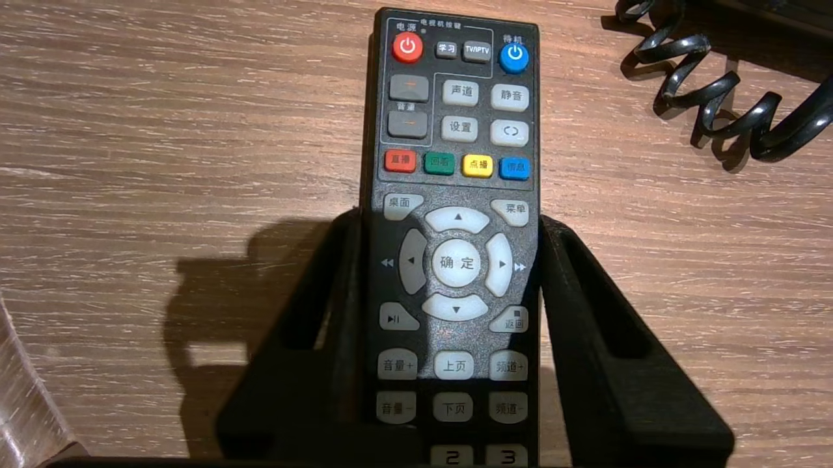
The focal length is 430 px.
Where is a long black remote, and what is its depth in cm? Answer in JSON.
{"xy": [452, 171], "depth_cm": 9.5}
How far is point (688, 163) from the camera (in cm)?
14.0
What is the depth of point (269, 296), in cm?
12.2
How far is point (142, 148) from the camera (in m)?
0.12
